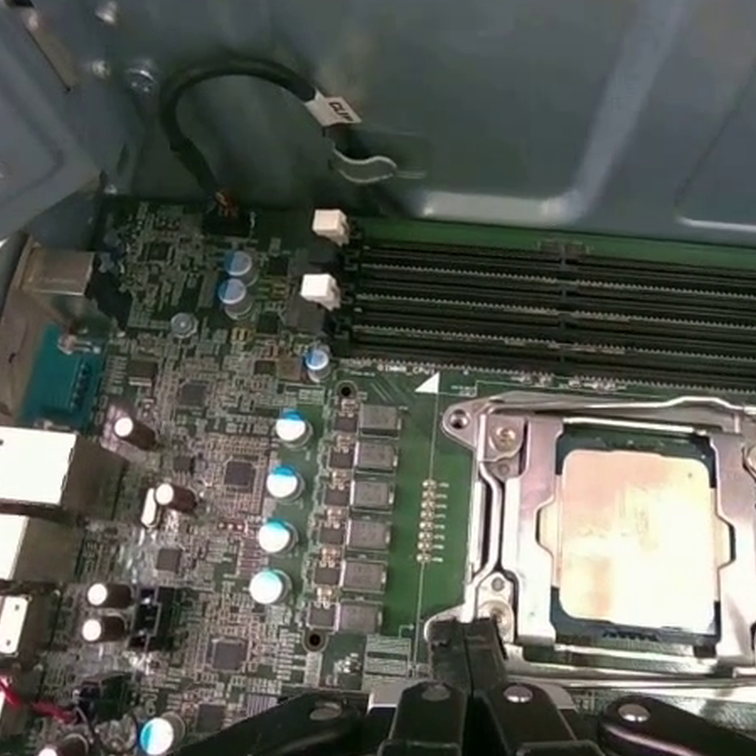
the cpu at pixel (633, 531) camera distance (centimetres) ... 17
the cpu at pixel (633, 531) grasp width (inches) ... 2
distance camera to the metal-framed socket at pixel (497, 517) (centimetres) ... 17
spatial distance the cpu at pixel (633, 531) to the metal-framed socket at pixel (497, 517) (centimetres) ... 3
